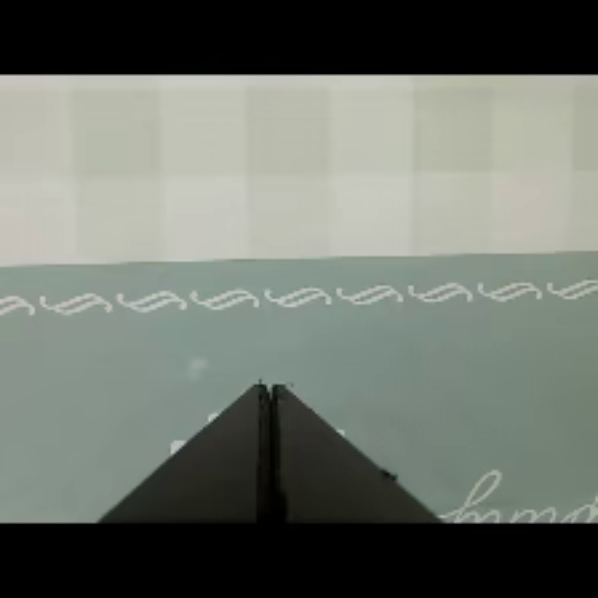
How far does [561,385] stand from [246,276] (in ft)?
0.542

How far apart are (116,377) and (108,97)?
0.127m

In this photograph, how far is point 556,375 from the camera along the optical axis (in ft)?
1.041

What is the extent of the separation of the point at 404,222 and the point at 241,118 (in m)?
0.089

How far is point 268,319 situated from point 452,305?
0.089 meters

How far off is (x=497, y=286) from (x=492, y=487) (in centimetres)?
10.1

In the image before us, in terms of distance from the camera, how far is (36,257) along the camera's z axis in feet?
0.954

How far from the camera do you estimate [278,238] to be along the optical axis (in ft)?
0.979

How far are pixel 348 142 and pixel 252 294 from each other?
0.083m

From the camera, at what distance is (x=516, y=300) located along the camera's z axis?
311 millimetres

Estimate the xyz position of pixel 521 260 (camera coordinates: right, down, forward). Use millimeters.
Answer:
(117, -24, 309)

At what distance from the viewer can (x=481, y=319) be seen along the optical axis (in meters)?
0.311

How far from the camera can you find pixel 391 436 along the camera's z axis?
314mm

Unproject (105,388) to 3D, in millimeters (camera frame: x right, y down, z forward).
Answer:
(-81, 37, 301)

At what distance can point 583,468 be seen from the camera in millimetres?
324

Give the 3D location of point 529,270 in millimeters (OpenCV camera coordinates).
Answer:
(121, -19, 310)

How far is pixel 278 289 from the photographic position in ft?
0.989

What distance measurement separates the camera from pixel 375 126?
0.969 ft
